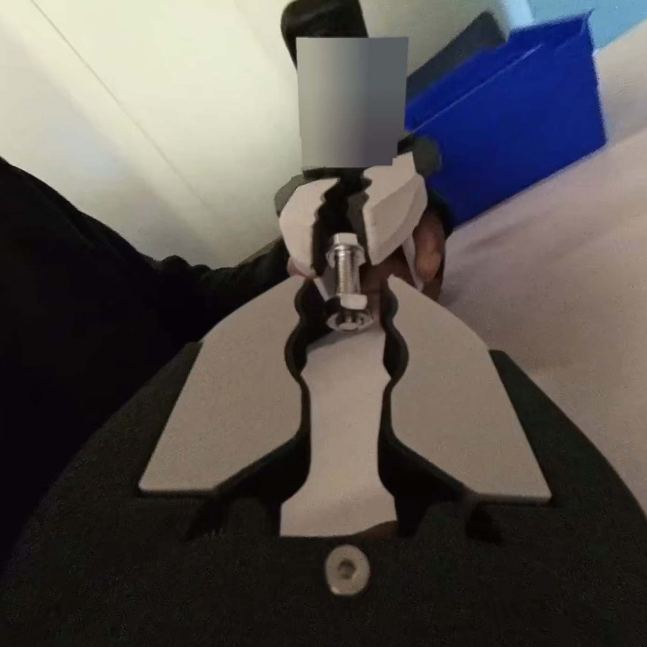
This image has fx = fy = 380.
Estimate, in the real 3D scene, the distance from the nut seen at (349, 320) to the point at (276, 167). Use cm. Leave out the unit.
132.9
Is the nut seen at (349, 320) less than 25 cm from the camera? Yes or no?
Yes.
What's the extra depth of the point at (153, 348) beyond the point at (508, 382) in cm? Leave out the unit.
26.2
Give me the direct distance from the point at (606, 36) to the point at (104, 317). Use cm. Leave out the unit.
105.1
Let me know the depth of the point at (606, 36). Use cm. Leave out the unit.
72.1
